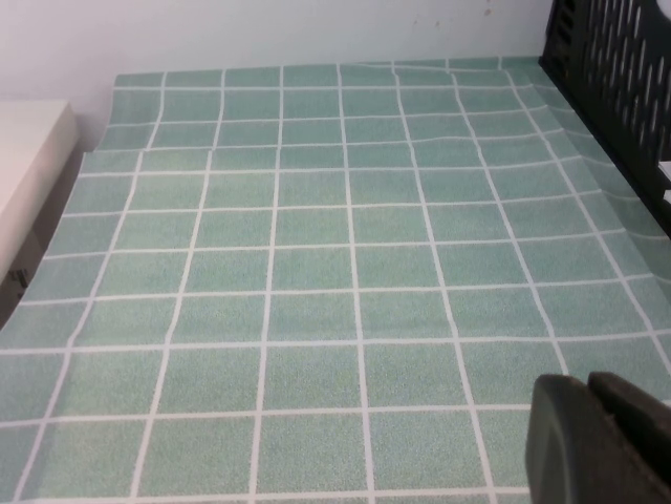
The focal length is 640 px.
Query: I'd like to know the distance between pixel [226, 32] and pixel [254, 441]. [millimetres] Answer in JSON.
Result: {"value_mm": 384}
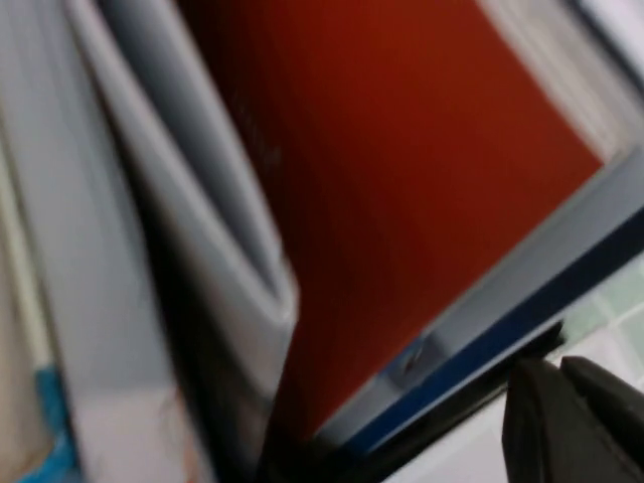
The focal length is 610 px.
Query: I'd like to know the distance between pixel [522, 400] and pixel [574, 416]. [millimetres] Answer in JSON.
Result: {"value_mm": 16}
